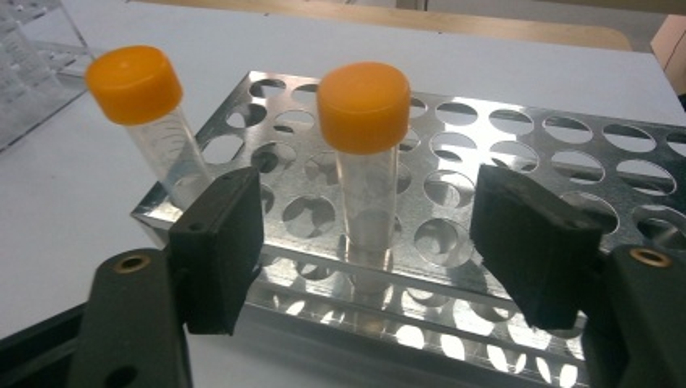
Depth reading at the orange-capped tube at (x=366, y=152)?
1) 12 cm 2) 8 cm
2
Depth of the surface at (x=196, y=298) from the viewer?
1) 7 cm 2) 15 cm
1
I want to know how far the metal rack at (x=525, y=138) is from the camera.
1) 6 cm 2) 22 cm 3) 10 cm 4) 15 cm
4
